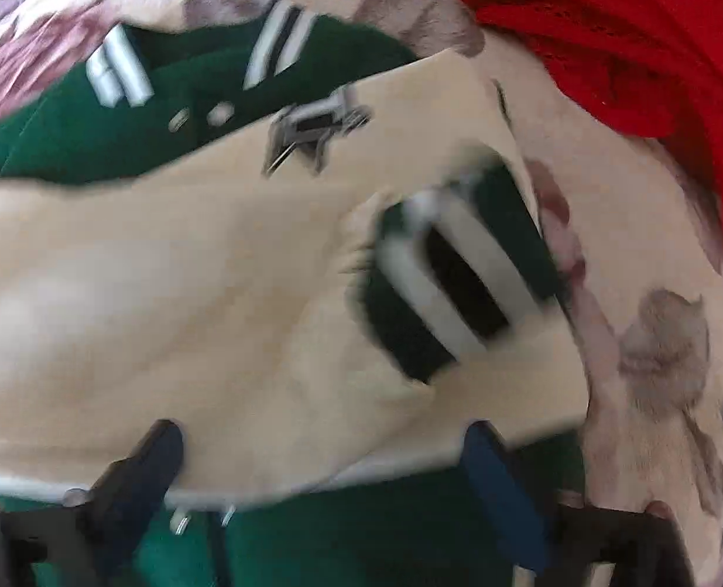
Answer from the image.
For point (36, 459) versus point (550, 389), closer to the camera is point (36, 459).
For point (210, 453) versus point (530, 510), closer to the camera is point (530, 510).
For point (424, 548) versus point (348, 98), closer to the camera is point (424, 548).
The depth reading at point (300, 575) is 12.8 centimeters.
